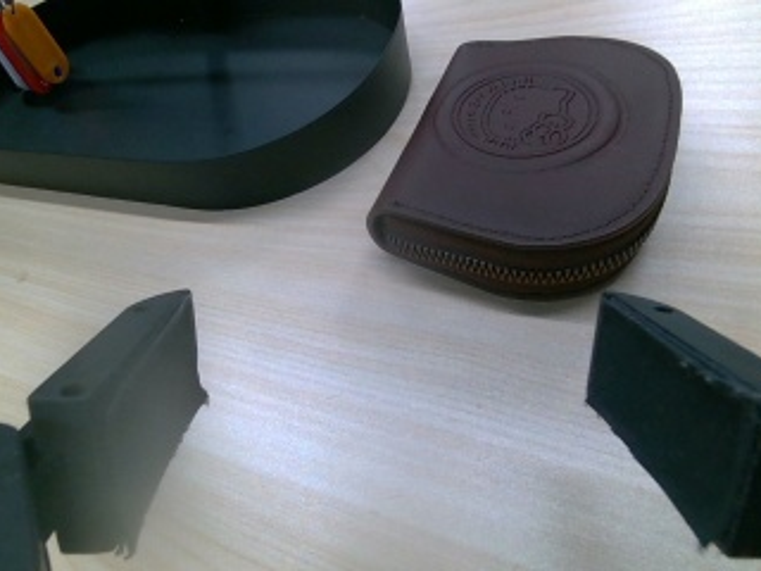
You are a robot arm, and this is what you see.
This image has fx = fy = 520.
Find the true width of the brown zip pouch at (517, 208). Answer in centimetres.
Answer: 8.6 centimetres.
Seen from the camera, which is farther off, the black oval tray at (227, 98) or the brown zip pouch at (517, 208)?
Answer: The black oval tray.
